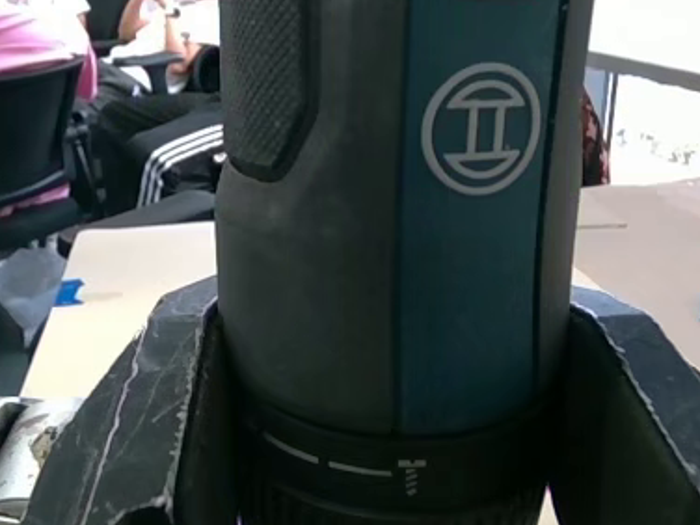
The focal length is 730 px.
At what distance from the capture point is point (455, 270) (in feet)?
0.212

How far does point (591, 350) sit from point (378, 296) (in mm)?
25

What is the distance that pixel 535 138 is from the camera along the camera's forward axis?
63 millimetres

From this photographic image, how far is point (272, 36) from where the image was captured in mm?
60

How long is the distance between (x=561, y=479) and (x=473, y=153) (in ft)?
0.132

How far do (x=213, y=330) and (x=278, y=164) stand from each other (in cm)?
2.2

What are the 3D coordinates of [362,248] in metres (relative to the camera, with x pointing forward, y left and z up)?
(0.063, -0.001, 0.001)

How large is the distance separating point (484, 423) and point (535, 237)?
0.019 meters

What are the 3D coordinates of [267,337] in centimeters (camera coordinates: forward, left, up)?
(7.1, 0.8, -0.7)

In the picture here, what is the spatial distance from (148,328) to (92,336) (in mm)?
442

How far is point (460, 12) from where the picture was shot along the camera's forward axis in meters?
0.058

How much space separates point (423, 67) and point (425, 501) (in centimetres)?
4.2

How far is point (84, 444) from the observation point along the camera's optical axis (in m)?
0.062

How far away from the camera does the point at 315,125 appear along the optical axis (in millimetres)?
61

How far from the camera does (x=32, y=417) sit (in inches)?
10.76

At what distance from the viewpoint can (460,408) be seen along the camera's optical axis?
0.229 feet

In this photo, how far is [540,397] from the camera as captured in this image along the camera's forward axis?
0.076 meters

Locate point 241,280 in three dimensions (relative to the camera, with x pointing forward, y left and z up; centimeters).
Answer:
(7.1, 1.1, -0.2)
